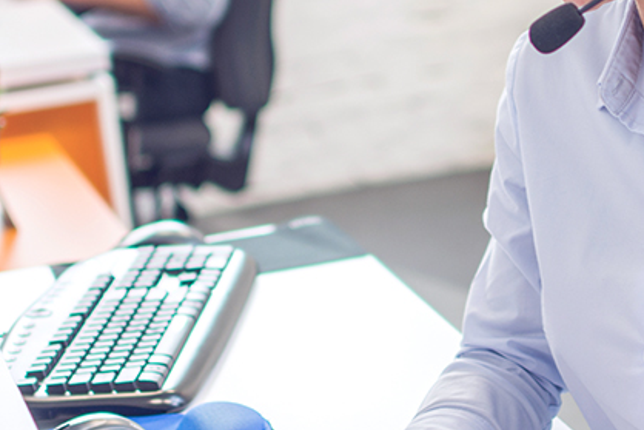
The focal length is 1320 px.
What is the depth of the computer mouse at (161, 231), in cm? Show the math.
Edges: (120, 242), (204, 235)
Real size ≈ 8.6 cm
Size in pixels = √((204 − 120)² + (242 − 235)²) = 84 px
Depth = focal length × real size ÷ size in pixels = 1320 × 8.6 ÷ 84 = 135.1 cm
